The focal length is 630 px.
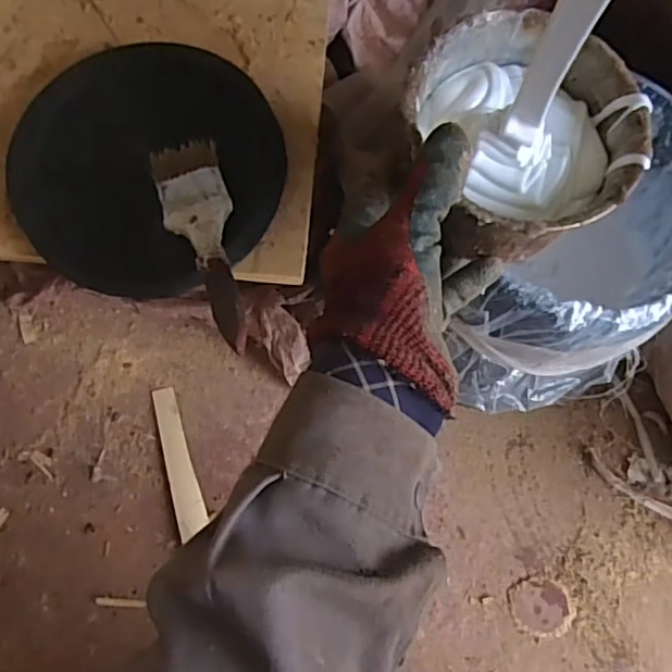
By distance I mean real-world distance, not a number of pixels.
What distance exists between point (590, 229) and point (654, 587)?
0.41 metres

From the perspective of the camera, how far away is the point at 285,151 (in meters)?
0.52

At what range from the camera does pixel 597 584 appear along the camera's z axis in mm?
694

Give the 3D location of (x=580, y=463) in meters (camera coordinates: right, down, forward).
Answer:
(0.282, 0.148, 0.733)

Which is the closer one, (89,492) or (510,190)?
(510,190)

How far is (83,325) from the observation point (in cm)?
76.0

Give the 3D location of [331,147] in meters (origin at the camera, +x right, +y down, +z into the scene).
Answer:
(-0.005, -0.188, 0.630)

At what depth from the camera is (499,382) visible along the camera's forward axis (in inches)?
20.78

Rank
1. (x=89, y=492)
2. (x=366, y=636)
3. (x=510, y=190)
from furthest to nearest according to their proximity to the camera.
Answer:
(x=89, y=492) > (x=510, y=190) > (x=366, y=636)

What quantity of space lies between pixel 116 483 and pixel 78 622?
0.491 feet

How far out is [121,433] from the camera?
0.72 m

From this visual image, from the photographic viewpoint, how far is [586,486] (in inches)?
28.58

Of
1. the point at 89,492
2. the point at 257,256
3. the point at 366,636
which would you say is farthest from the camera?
the point at 89,492

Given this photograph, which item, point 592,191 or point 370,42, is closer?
point 592,191

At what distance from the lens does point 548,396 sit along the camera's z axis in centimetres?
54.6

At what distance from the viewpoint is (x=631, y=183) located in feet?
1.18

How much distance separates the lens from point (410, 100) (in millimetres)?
354

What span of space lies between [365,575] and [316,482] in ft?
0.15

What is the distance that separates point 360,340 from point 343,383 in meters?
0.02

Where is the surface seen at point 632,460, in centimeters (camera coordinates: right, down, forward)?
(34.1, 14.4, 73.1)

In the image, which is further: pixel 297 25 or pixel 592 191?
pixel 297 25

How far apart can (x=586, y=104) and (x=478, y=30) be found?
0.267 ft

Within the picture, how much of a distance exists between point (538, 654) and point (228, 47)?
2.239ft
